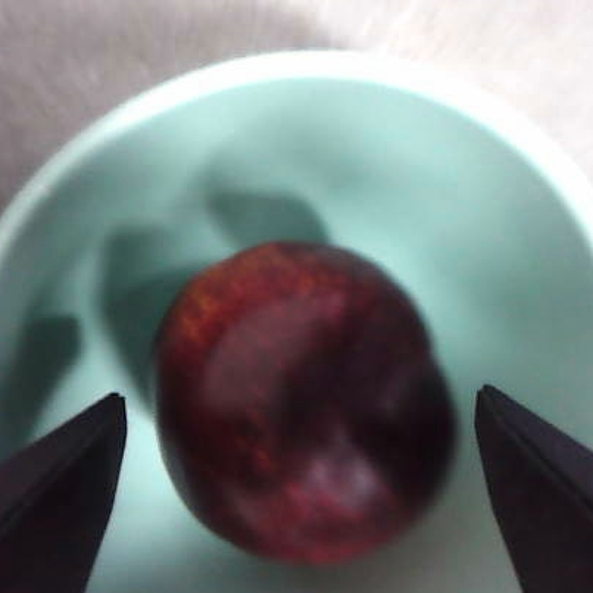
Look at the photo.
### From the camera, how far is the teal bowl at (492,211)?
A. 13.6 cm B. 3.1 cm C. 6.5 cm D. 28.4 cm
A

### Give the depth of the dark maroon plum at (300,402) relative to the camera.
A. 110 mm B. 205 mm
A

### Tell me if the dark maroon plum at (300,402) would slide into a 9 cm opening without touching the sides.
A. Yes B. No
A

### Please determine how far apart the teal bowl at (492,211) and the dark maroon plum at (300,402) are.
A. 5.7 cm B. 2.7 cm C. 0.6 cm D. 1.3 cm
A

